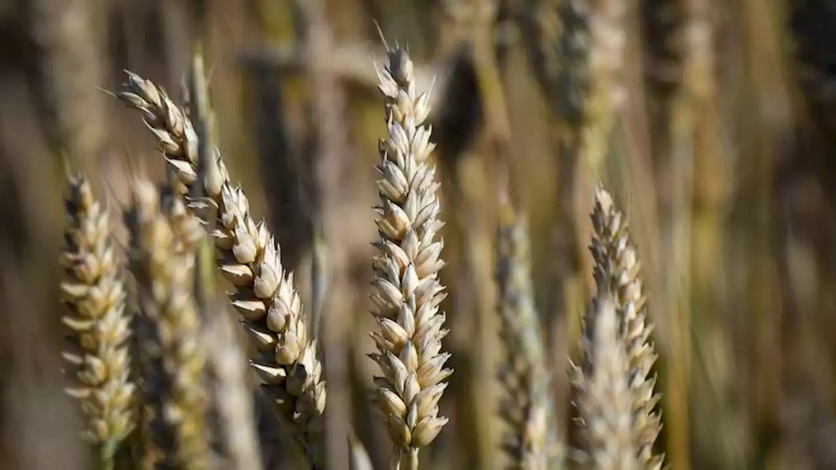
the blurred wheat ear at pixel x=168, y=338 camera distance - 35 centimeters
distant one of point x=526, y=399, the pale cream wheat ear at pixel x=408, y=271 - point x=526, y=399
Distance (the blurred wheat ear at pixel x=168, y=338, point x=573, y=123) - 17 centimeters
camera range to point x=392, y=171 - 27 centimeters
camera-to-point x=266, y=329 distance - 27 centimeters
